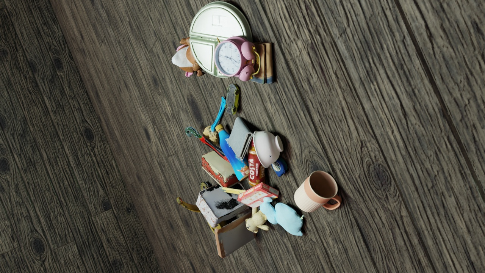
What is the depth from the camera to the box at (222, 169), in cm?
134.4
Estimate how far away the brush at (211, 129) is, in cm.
132.2
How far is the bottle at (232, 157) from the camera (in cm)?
125.8
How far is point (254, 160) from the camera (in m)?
1.133
